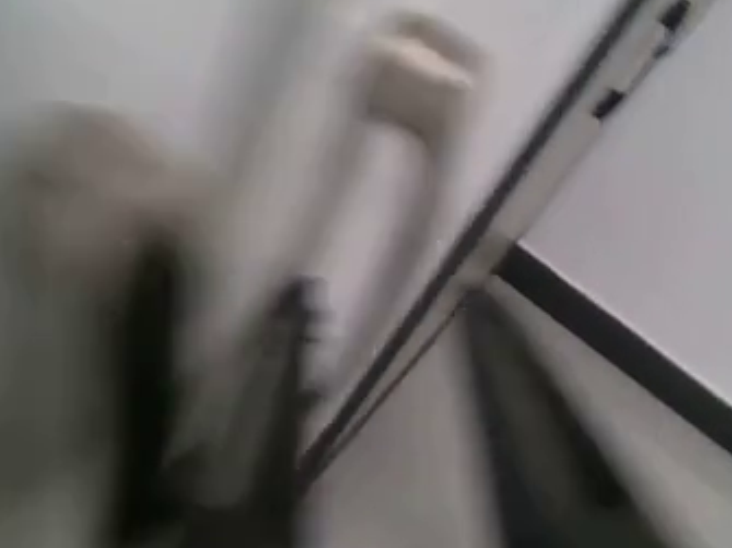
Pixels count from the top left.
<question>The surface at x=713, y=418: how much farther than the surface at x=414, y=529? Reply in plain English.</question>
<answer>I'd say 14.1 cm.</answer>
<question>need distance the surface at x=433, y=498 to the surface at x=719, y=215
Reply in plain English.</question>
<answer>54.8 cm or so.</answer>
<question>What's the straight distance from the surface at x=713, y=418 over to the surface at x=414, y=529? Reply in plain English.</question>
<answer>It's about 49.3 cm.</answer>
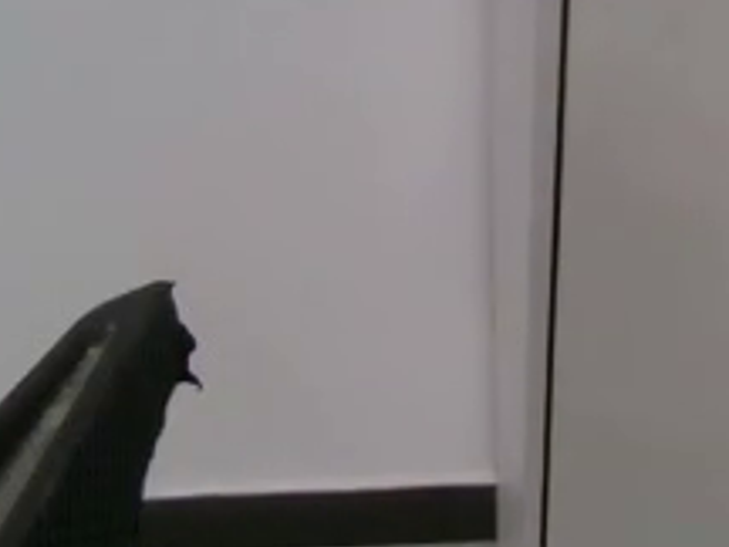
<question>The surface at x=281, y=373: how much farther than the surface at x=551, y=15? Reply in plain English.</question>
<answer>I'd say 50.5 cm.</answer>
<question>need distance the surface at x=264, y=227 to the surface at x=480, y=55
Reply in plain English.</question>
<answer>21.9 cm or so.</answer>
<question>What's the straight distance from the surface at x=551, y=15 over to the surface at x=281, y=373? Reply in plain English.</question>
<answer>It's about 55.4 cm.</answer>
